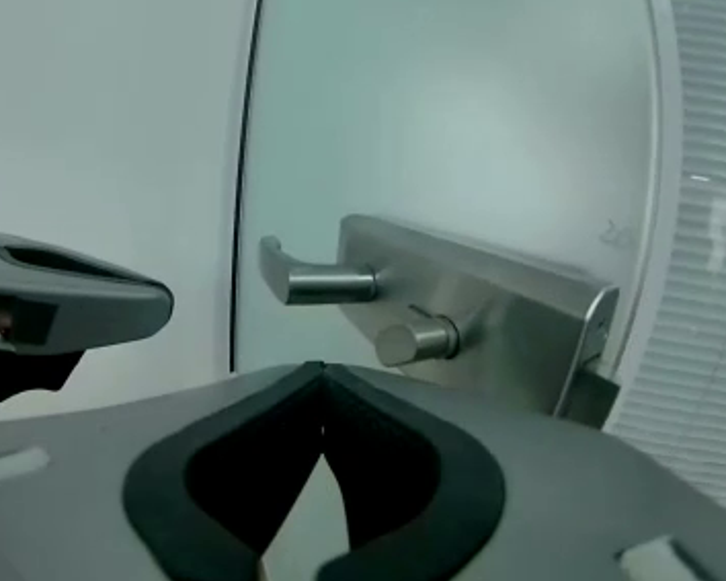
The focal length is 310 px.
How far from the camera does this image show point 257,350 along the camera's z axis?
85.1 centimetres

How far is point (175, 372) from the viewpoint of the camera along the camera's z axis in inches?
34.08

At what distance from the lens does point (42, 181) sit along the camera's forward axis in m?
0.453

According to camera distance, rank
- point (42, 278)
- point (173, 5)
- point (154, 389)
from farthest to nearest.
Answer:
point (154, 389)
point (173, 5)
point (42, 278)

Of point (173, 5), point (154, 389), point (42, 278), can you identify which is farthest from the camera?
point (154, 389)

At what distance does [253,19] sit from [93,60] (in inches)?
17.05

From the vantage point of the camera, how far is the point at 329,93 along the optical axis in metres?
0.541

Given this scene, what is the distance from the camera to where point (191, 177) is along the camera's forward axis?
2.266ft

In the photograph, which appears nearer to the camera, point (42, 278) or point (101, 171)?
point (42, 278)

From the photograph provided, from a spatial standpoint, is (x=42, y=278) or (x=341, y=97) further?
(x=341, y=97)

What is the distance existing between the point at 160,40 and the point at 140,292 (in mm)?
810

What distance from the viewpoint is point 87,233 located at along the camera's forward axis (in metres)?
0.574

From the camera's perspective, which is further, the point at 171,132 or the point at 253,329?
the point at 253,329

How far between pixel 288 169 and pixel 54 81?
603 millimetres

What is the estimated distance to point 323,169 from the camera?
59.4cm

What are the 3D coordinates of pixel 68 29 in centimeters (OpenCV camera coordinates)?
(-66.5, -55.1, 34.8)

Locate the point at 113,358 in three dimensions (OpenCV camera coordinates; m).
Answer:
(-0.687, 0.226, 0.728)

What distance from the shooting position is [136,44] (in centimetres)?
47.0

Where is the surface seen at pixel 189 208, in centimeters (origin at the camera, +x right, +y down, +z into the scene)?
(-45.9, -20.3, 71.9)

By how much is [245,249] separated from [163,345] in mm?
386

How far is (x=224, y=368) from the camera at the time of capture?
94.4 centimetres

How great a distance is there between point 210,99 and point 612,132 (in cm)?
84.8

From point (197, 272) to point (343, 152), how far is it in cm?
54.3
